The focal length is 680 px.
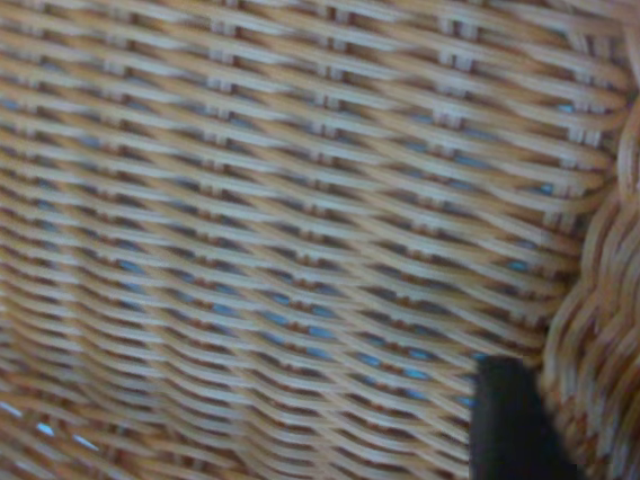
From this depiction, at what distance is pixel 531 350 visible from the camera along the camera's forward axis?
150 mm

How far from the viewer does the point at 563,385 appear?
136 millimetres

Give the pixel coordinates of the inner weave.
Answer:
(280, 206)

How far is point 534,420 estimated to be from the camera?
0.330ft

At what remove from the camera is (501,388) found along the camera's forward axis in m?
0.115
